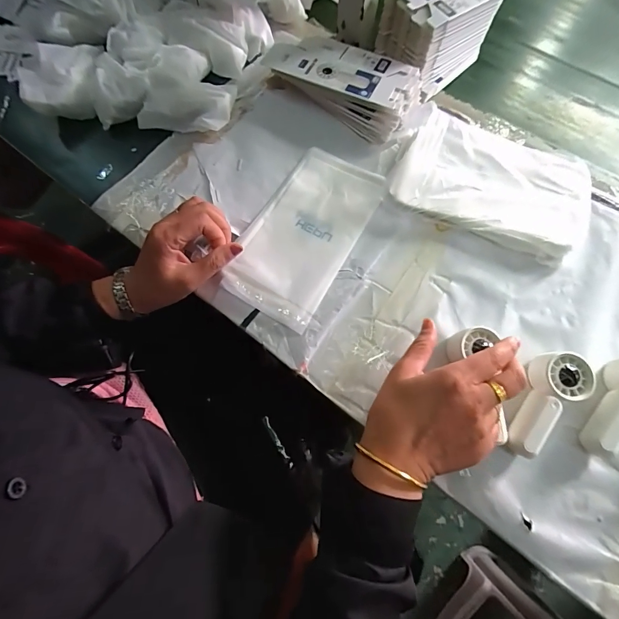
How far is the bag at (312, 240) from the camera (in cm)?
44.3
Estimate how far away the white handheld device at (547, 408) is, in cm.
35.7
